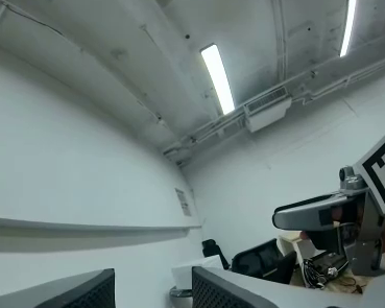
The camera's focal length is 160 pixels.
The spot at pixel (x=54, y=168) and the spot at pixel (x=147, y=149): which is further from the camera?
The spot at pixel (x=147, y=149).
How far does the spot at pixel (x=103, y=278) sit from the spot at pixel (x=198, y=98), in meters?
2.93m.
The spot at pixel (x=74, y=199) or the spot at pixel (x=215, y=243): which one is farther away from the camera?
The spot at pixel (x=215, y=243).
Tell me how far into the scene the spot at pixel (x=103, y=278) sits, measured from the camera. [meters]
0.06m.
